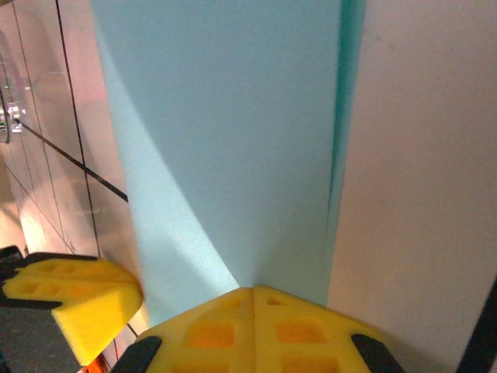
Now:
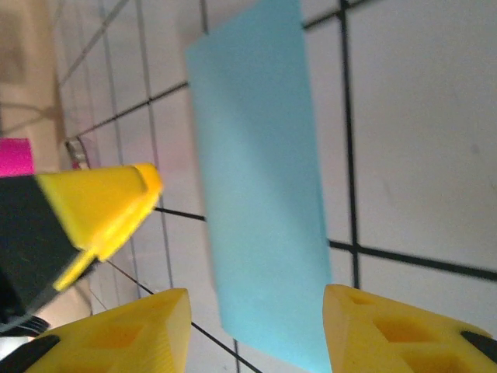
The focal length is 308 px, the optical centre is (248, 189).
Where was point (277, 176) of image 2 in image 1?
[279, 205]
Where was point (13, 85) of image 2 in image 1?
out of view
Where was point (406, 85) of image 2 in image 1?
out of view
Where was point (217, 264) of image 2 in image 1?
[157, 281]
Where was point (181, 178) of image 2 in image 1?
[99, 131]
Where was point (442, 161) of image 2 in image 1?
out of view
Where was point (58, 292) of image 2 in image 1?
moved
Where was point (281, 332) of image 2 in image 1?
out of view
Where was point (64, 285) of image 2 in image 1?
moved
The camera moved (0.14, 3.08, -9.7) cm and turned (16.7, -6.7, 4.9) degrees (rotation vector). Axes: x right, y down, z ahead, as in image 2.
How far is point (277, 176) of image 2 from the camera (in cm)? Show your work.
In image 1: (279, 205)
Lens distortion: small
With the camera's turn undone = (279, 205) rotated by (-16.7, 6.7, -4.9) degrees = (325, 296)
Disparity in y = 296 - 176 = 120 px
Pixels from centre = 296 - 189 = 107 px
Depth = (focal length * move down - pixels from centre * move ahead) / disparity = (308 * 3.08 - 107 * (-9.7)) / 120 = (948.64 - (-1037.9)) / 120 = 1986.54 / 120 = 16.6 cm
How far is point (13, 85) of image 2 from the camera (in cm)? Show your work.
In image 1: out of view, so can't triangulate
Estimated depth ≈ 59.0 cm
